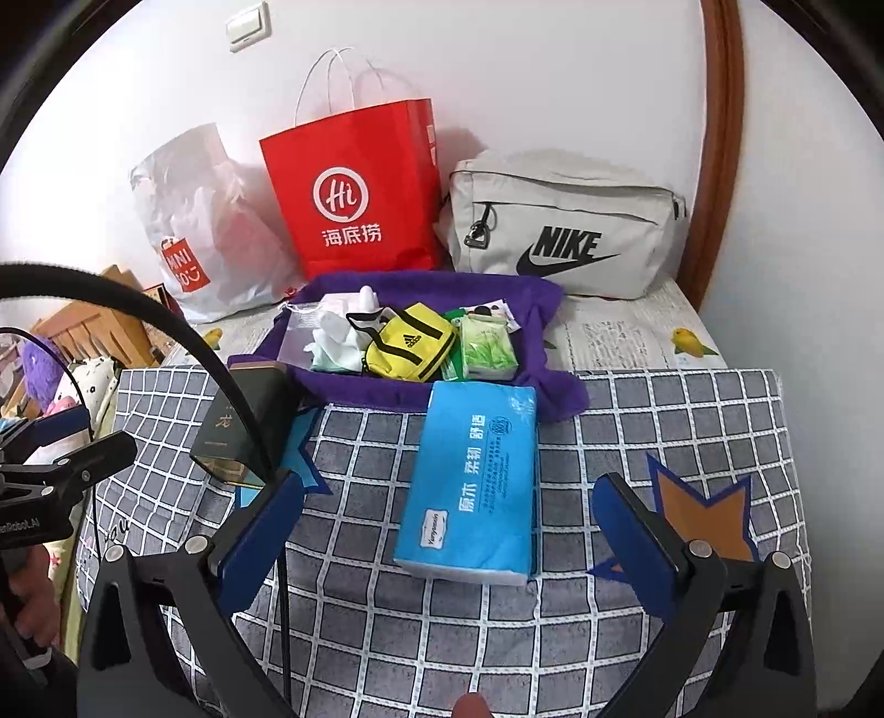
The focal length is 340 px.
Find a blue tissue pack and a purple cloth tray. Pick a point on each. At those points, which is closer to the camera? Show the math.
Blue tissue pack: pixel (468, 517), depth ≈ 20.6 cm
Purple cloth tray: pixel (532, 297), depth ≈ 41.2 cm
Compare the depths: 20.6 < 41.2
Closer: blue tissue pack
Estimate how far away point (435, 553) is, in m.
0.193
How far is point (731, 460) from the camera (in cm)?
25.3
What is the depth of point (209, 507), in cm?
27.4
